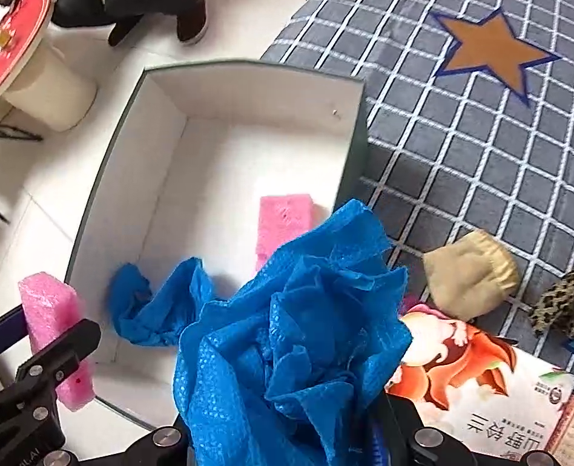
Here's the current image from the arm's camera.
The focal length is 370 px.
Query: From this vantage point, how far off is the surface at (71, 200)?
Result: 116.9 cm
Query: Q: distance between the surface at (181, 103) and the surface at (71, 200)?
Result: 104.2 cm
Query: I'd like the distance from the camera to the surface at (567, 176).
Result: 28.5 cm
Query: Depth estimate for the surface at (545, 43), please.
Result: 32.2 cm
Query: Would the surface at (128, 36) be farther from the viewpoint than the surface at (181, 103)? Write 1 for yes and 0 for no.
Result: 1
